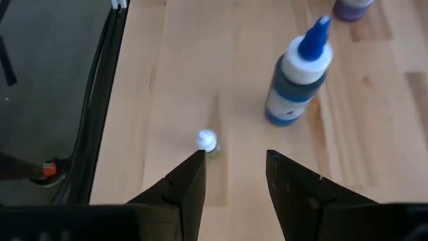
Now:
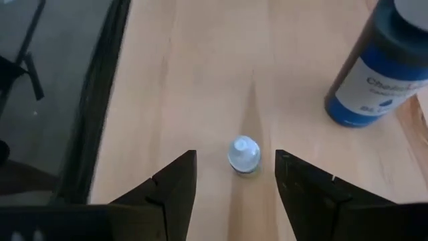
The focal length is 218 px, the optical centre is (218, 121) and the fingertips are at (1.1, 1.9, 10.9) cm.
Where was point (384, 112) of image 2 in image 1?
[293, 117]
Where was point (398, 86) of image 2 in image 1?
[293, 104]
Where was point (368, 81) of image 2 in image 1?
[279, 100]
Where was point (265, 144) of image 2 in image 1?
[223, 135]
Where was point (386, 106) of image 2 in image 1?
[292, 114]
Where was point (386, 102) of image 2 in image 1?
[291, 112]
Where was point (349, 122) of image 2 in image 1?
[276, 123]
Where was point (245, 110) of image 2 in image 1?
[211, 111]
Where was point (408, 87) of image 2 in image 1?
[299, 104]
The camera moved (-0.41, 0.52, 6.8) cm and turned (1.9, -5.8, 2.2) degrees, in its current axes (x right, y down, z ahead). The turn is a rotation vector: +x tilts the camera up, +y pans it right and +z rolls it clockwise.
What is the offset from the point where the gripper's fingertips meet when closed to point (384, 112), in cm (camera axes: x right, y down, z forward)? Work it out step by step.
Match in image 1: (293, 117)
Lens distortion: small
Without the rotation = (293, 117) rotated by (-1.9, 5.8, -2.2) degrees = (319, 121)
Parallax in x = 319 - 384 = -65 px
Pixels from centre = 319 - 218 = 101 px
Depth = (focal length × move right - pixels from centre × move ahead) / parallax = (218 × (-0.41) - 101 × 6.8) / (-65) = (-89.38 - 686.8) / (-65) = -776.18 / (-65) = 11.9 cm
Right of the camera = (x - centre x) × depth / focal length = (384 - 218) × 11.9 / 218 = 9.1 cm
Down from the camera = (y - centre y) × depth / focal length = (112 - 121) × 11.9 / 218 = -0.5 cm
Offset = (right, down, depth) - fingertips = (9.1, -0.5, 11.9) - (1.1, 1.9, 10.9) = (8.0, -2.4, 1.0) cm
Would closing now pinch that exact spot? no
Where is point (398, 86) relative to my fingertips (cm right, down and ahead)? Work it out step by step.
Match in image 1: (293, 104)
Lens distortion: small
Without the rotation = (293, 104) rotated by (-1.9, 5.8, -2.2) degrees = (318, 107)
Parallax in x = 318 - 398 = -80 px
Pixels from centre = 318 - 218 = 100 px
Depth = (focal length × move right - pixels from centre × move ahead) / parallax = (218 × (-0.41) - 100 × 6.8) / (-80) = (-89.38 - 680) / (-80) = -769.38 / (-80) = 9.6 cm
Right of the camera ≈ 8.1 cm
Down from the camera ≈ -1.6 cm
Offset = (right, down, depth) - fingertips = (8.1, -1.6, 9.6) - (1.1, 1.9, 10.9) = (7.0, -3.5, -1.3) cm
Would closing now pinch that exact spot? no
